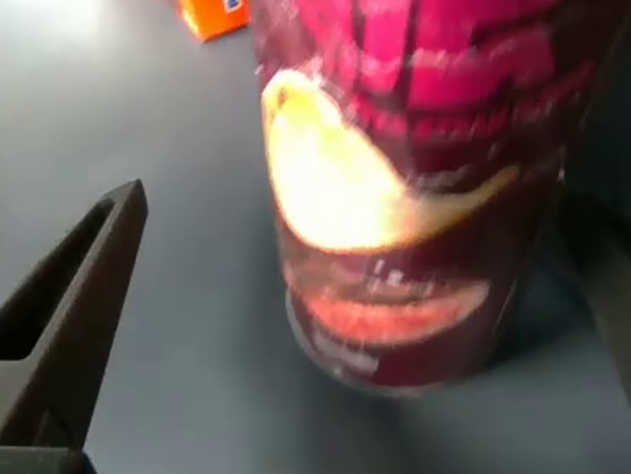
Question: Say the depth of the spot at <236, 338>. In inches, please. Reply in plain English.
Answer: The estimated depth of the spot at <236, 338> from the camera is 6.8 inches.

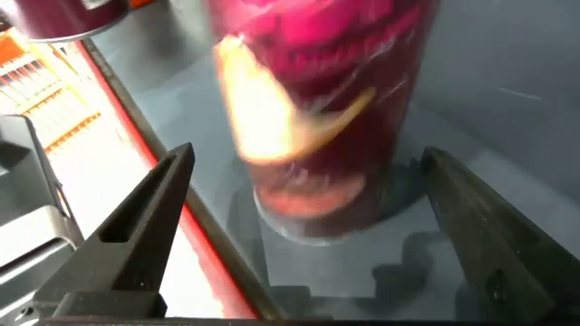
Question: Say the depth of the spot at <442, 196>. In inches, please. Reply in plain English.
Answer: The estimated depth of the spot at <442, 196> from the camera is 4.2 inches.

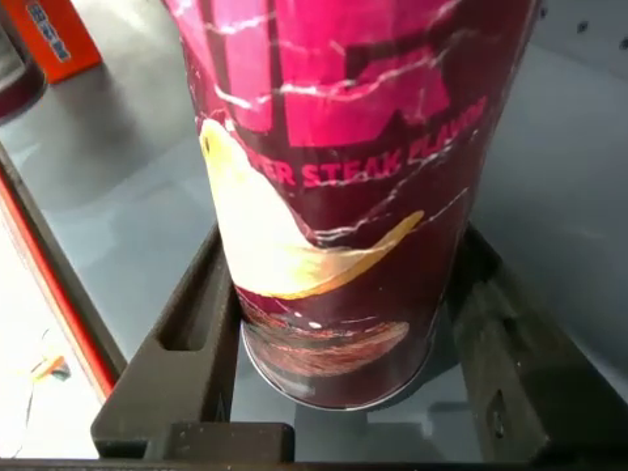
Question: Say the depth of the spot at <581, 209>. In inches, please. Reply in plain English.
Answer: The estimated depth of the spot at <581, 209> from the camera is 7.8 inches.

